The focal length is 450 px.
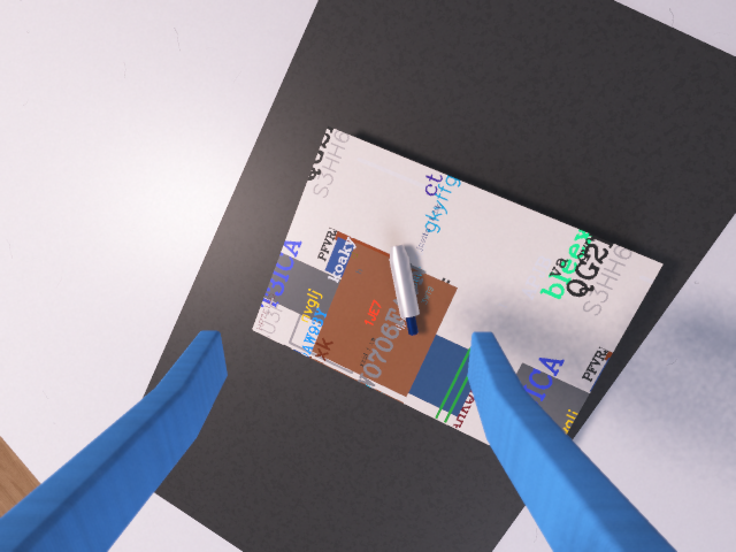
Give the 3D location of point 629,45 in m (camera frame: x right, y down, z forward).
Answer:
(0.133, -0.117, 0.226)

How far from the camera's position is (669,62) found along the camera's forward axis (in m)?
0.224

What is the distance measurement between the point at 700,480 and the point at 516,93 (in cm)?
23.7

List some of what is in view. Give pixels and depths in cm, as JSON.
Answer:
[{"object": "book", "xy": [459, 284], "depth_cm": 24.1}, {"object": "plug", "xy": [404, 286], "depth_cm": 23.6}]

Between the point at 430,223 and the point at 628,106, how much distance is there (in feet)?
0.385

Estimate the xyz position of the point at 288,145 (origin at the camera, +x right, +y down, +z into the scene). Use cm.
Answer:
(-4.8, -7.8, 26.8)

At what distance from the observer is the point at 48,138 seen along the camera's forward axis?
30.0 cm

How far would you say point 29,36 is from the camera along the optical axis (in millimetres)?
293

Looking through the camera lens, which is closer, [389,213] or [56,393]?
[389,213]

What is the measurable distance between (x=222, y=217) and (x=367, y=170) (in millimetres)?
103

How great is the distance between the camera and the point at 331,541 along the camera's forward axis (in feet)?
0.984

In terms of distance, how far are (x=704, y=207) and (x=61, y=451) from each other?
1.474 ft

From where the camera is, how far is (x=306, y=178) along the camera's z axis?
0.882 feet

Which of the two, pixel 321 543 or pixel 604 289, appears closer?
pixel 604 289

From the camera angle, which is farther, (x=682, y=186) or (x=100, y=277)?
(x=100, y=277)

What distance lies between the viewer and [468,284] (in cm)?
24.0

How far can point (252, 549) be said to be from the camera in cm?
31.3

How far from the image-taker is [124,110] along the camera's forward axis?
0.287 meters
